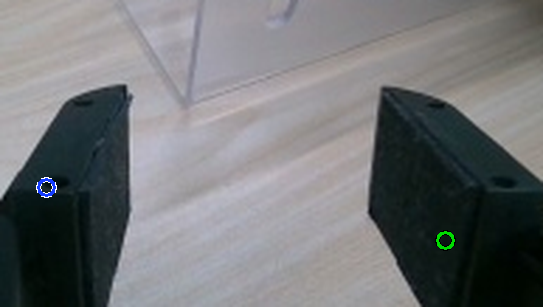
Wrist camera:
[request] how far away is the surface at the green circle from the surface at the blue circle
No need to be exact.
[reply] 2 inches
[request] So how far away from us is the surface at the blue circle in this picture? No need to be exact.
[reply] 3 inches
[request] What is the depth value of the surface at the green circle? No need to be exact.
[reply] 3 inches
